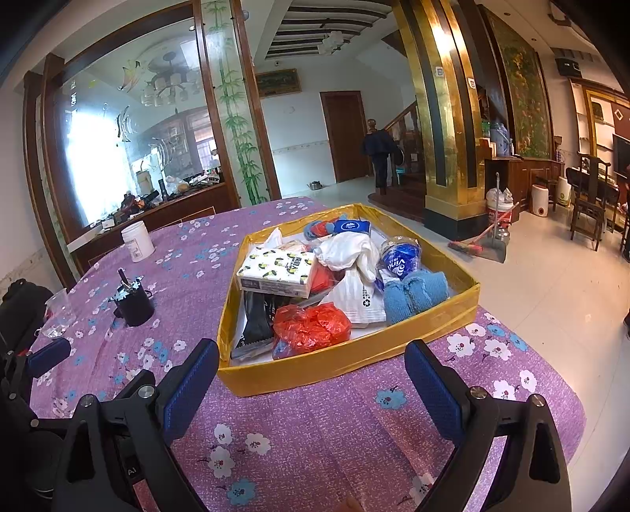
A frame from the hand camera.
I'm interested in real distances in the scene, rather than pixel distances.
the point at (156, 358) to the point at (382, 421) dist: 26.1 centimeters
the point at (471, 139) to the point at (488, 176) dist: 42.4 centimeters
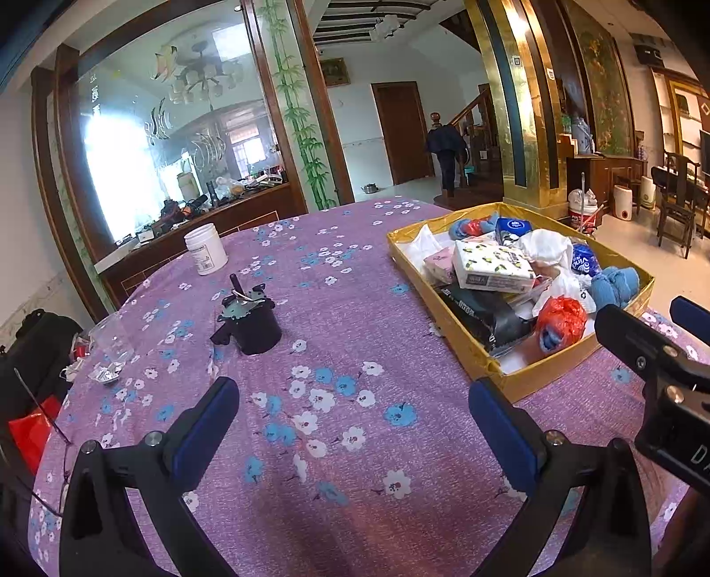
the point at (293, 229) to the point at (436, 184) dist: 420.8 centimeters
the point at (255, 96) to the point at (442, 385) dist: 158.2 centimeters
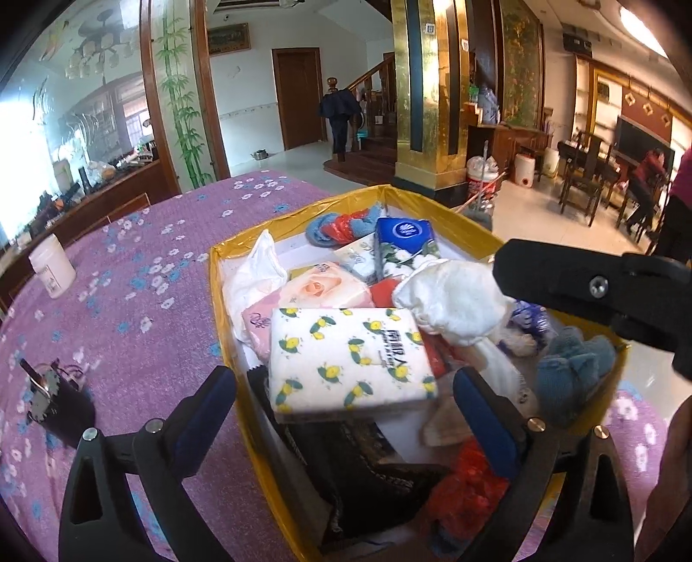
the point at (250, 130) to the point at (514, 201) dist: 409.5 centimeters
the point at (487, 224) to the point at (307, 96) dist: 418.1 centimeters
